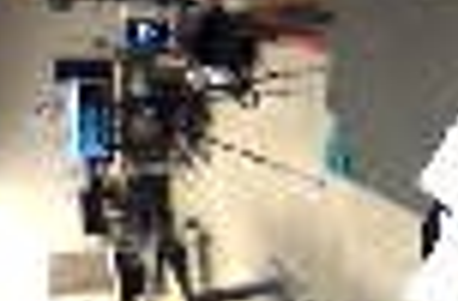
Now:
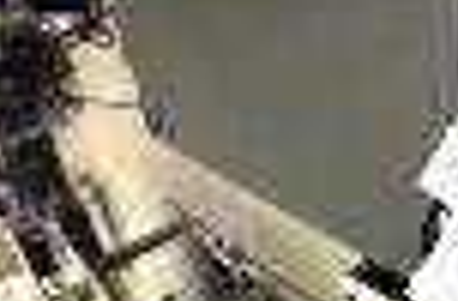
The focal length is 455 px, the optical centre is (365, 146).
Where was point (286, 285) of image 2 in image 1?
out of view
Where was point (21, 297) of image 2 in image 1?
out of view
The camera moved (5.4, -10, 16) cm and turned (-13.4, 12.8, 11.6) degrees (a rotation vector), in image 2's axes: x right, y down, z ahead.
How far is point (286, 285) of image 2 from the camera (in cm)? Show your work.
Match in image 1: out of view, so can't triangulate
Estimated depth ~ 207.5 cm
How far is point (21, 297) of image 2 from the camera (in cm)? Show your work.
Match in image 1: out of view, so can't triangulate
Estimated depth ~ 453.9 cm
